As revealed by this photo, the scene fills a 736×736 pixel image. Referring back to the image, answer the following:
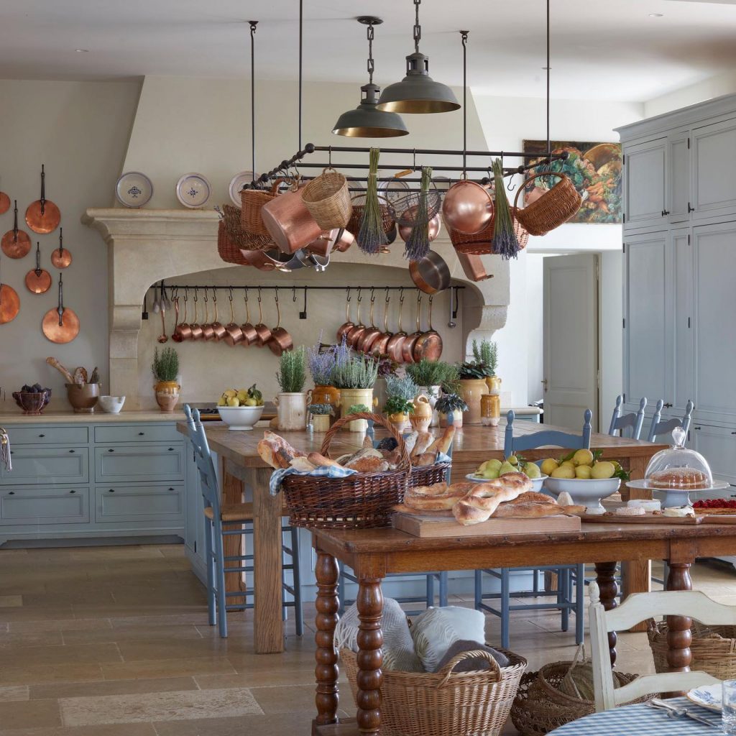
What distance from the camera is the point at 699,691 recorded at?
1.83m

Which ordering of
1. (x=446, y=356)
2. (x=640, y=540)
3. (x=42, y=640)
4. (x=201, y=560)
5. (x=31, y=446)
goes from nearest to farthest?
(x=640, y=540) → (x=42, y=640) → (x=201, y=560) → (x=31, y=446) → (x=446, y=356)

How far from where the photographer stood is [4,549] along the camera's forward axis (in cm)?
699

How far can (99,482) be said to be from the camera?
7.04 m

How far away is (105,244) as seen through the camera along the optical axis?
7.70 m

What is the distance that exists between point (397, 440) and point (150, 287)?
16.0 feet

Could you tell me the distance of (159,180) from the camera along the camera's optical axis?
291 inches

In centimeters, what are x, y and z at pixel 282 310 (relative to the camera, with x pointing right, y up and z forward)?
(-64, 43, 799)

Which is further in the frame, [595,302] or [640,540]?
[595,302]

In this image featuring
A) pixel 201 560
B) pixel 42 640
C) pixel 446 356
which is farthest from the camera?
pixel 446 356

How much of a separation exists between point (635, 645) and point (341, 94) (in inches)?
182

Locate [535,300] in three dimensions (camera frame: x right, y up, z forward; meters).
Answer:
(1.74, 0.71, 11.15)

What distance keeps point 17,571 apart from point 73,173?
9.52 ft

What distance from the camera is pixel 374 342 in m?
7.96

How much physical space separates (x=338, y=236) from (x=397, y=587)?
180 centimetres

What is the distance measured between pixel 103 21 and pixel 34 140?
5.74ft

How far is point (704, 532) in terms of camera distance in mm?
2795

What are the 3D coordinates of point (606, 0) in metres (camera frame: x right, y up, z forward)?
(1.28, 1.97, 5.75)

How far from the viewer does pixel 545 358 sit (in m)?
9.62

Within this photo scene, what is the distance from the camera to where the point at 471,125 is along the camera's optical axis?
7852mm

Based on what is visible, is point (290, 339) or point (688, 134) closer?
point (688, 134)

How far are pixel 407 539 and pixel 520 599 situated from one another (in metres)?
2.93

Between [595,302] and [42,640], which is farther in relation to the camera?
[595,302]
